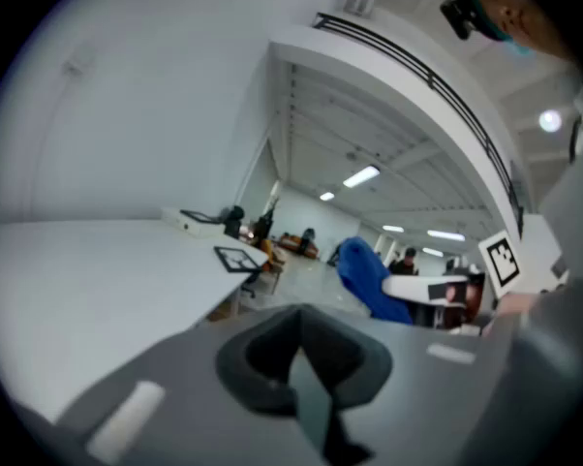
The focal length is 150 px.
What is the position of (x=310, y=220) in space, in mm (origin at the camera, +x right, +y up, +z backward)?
(699, 469, -5362)

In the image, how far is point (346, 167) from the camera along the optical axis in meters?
2.915

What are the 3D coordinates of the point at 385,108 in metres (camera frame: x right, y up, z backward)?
(1.027, 1.371, -1.133)

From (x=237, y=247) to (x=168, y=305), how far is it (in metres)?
0.525

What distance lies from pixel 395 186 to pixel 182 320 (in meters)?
3.553

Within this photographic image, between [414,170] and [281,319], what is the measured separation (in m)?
2.808

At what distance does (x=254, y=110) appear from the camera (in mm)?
1241

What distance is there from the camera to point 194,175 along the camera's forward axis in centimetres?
90.7

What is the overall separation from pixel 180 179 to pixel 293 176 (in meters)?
4.502

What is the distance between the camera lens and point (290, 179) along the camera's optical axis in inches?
207.85

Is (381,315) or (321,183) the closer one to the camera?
(381,315)

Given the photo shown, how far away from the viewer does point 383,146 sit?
1.765m

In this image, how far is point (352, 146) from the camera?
215.7 centimetres

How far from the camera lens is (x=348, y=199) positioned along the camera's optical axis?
4678 millimetres

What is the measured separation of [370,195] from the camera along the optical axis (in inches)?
143.23

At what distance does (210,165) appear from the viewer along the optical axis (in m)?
1.049

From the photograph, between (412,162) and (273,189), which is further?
(273,189)

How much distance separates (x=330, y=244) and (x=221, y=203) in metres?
4.513

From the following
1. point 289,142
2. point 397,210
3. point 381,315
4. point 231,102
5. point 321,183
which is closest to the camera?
point 381,315

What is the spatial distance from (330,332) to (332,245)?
553.5 centimetres

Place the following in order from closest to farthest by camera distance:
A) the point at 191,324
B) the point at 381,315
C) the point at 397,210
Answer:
the point at 381,315, the point at 191,324, the point at 397,210

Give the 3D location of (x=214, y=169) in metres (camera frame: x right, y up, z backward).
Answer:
(-0.667, 0.551, -1.125)
